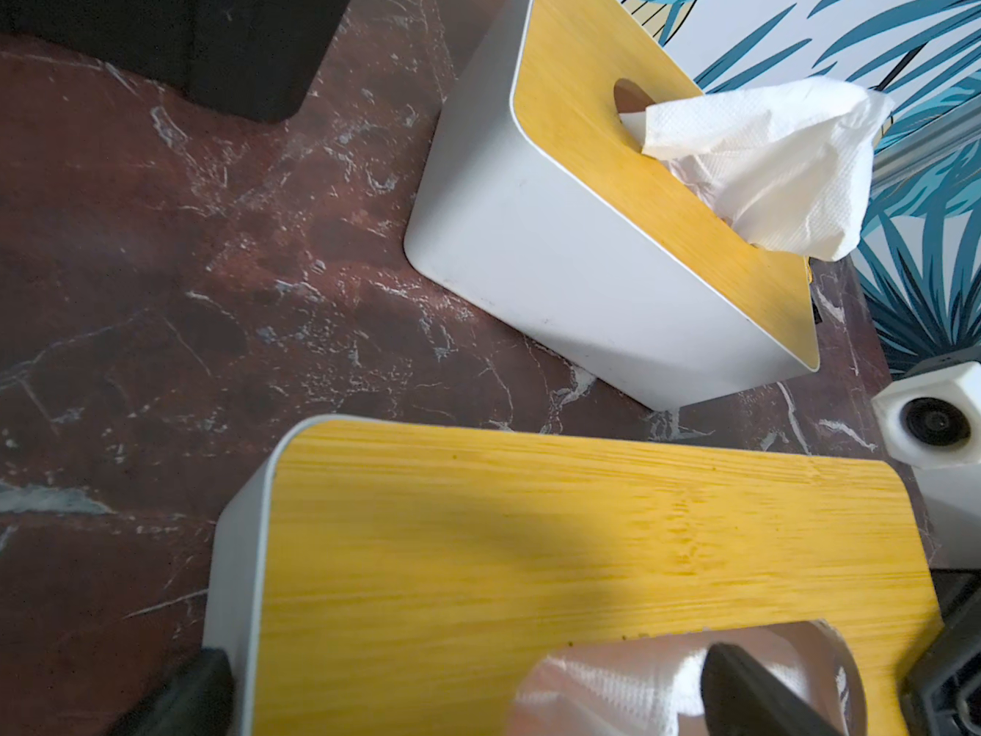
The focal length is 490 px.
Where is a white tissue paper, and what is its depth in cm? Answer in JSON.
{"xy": [768, 152], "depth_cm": 21.0}
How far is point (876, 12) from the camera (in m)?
0.492
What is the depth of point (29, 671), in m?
0.137
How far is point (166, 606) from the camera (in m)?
0.157
